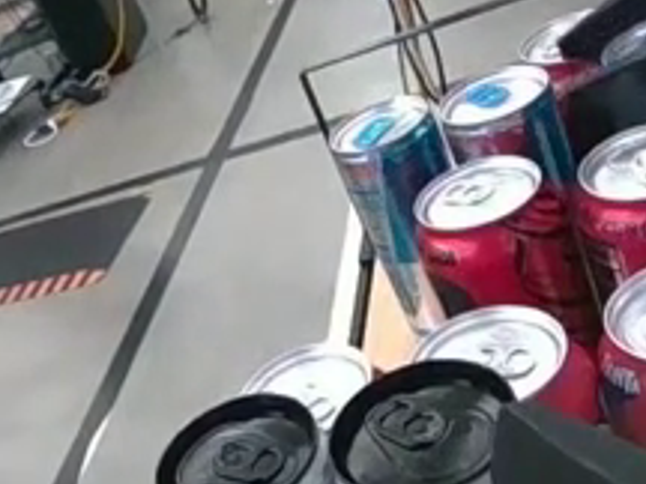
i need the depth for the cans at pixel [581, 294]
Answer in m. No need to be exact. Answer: about 0.4 m
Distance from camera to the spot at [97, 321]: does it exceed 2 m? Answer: yes
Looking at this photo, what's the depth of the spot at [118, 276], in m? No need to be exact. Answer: about 2.8 m
